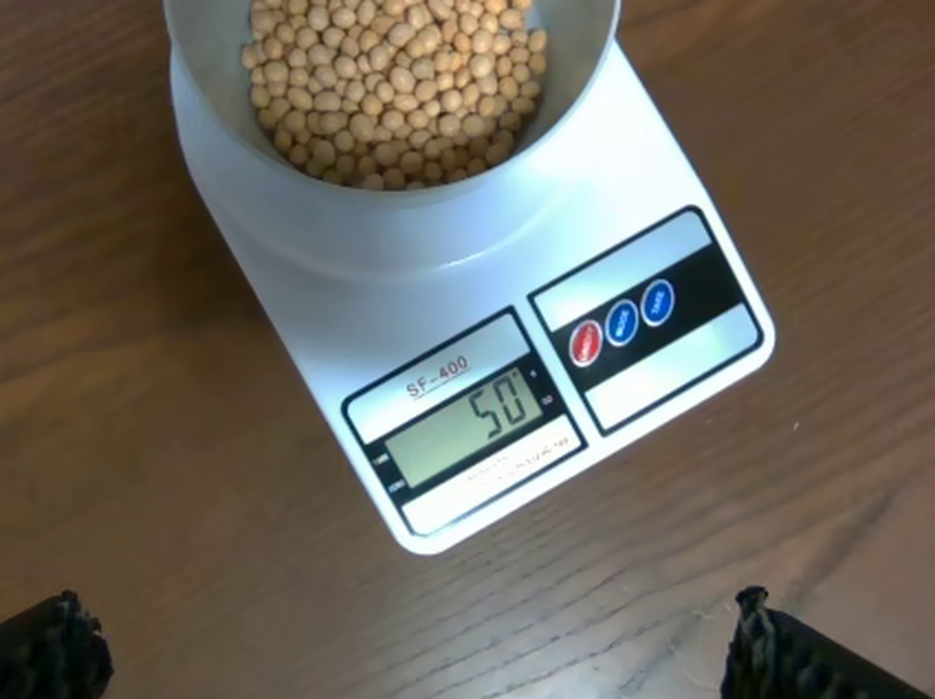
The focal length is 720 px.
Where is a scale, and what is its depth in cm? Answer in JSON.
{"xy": [515, 315], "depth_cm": 24.3}
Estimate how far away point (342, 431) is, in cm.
24.0
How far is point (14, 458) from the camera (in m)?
0.26
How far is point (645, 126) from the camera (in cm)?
24.6
